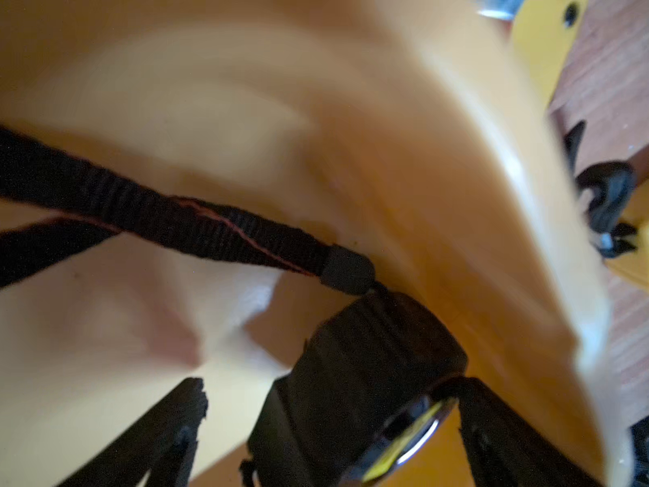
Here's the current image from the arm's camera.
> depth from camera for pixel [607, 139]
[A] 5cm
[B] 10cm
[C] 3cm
[B] 10cm
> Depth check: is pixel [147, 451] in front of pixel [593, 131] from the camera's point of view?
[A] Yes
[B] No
[A] Yes
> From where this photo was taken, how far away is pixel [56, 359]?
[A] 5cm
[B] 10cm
[B] 10cm
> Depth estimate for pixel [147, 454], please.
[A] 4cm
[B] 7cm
[B] 7cm
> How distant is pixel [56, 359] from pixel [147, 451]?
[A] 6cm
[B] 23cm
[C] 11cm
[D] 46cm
[A] 6cm
